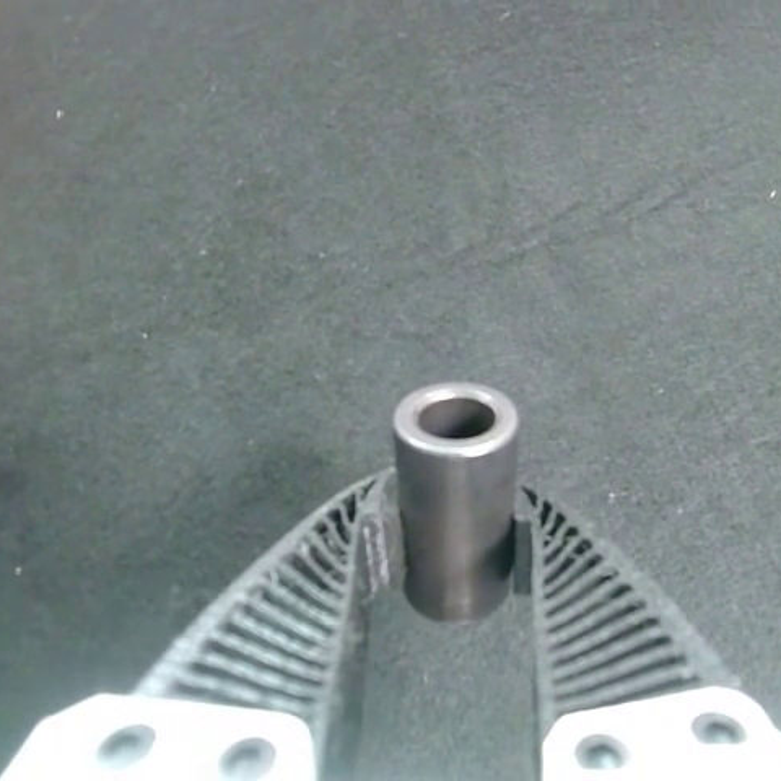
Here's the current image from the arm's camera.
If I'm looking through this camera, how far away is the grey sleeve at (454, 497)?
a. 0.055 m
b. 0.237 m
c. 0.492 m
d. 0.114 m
d
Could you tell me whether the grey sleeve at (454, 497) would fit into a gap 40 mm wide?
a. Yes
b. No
a
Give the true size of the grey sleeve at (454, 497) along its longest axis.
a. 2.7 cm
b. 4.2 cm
b
